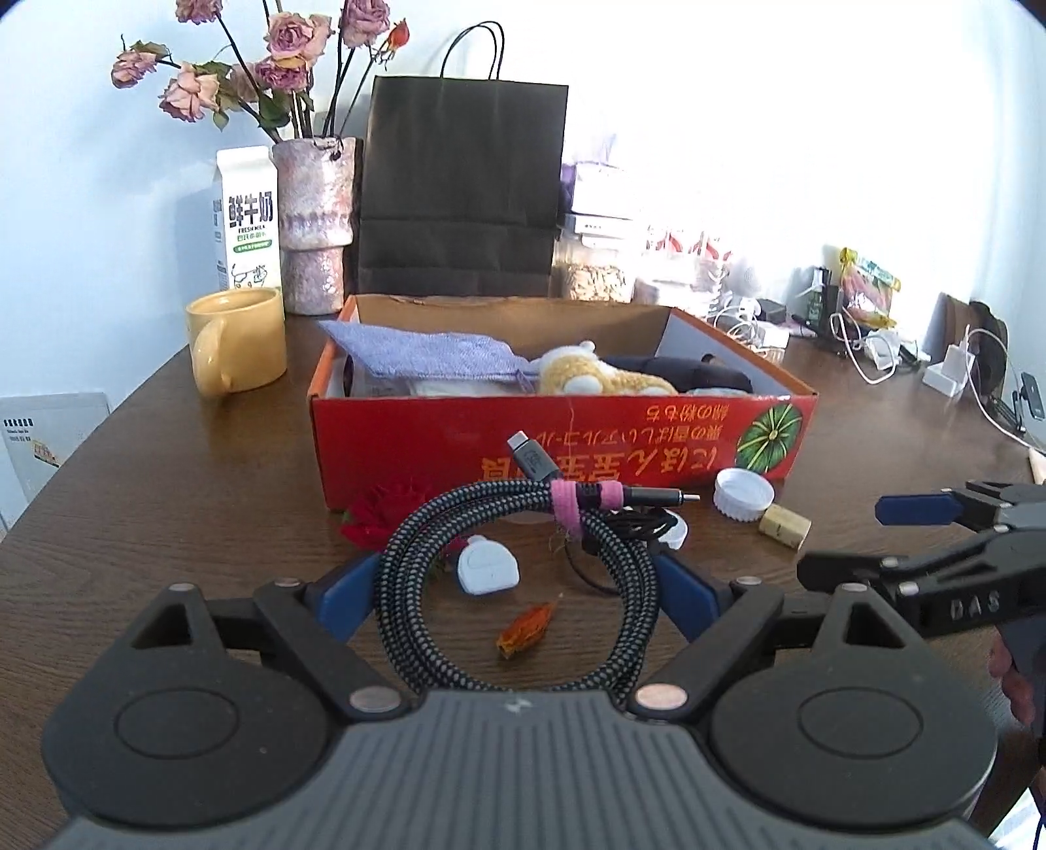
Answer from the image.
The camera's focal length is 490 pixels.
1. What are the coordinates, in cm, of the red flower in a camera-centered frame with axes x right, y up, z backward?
[-6.5, -3.8, -21.9]
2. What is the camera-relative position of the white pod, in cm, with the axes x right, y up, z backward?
[-1.4, -6.0, -22.0]
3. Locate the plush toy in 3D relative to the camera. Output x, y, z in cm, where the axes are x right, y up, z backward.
[4.6, 3.9, -31.6]
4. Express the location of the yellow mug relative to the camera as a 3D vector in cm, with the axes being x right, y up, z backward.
[-23.9, 8.1, -35.9]
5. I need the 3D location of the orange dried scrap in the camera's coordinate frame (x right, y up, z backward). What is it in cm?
[0.3, -8.0, -19.3]
